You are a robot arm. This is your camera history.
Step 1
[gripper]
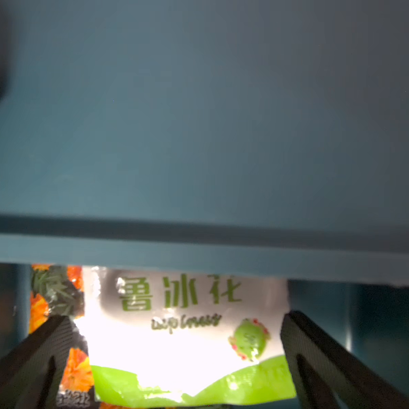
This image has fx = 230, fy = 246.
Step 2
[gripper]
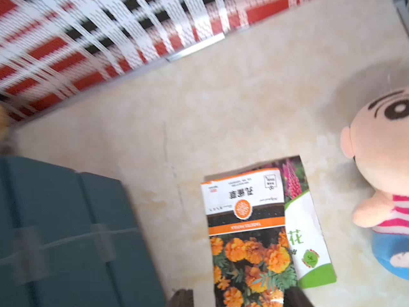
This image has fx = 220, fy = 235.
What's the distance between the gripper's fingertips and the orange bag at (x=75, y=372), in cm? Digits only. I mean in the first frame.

7.2

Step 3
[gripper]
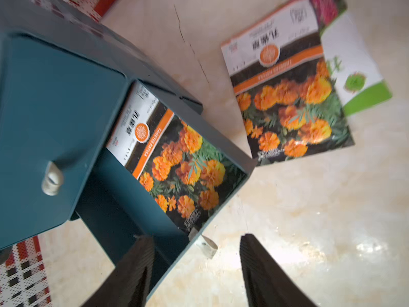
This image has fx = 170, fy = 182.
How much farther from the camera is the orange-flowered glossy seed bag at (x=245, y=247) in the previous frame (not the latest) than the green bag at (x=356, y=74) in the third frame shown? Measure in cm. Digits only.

8.5

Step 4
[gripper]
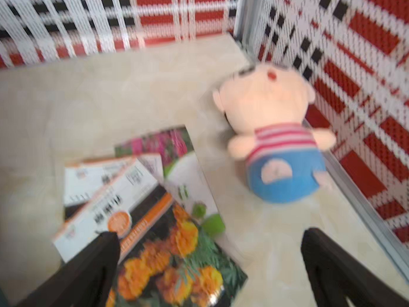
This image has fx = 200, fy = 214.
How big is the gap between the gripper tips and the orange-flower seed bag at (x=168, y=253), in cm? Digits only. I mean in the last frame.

13.8

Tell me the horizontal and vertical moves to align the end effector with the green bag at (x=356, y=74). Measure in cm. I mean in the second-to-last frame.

18.0 to the right, then 7.4 up

